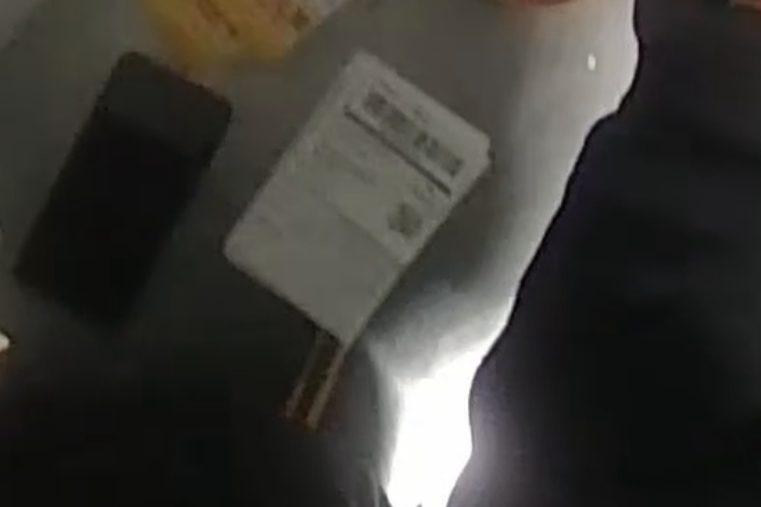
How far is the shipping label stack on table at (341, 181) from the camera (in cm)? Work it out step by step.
Edges: (431, 97), (281, 298)
Real size across the line of sight ≈ 16.1 cm
Size in the image = √((431 - 281)² + (298 - 97)²) = 251 px
Focal length ≈ 1100 px
Distance from the camera = focal length × real size / size in the image = 1100 × 16.1 / 251 = 70.6 cm
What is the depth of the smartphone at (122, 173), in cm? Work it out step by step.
Edges: (182, 75), (61, 306)
Real size across the line of sight ≈ 16.4 cm
Size in the image = √((182 - 61)² + (306 - 75)²) = 261 px
Distance from the camera = focal length × real size / size in the image = 1100 × 16.4 / 261 = 69.1 cm
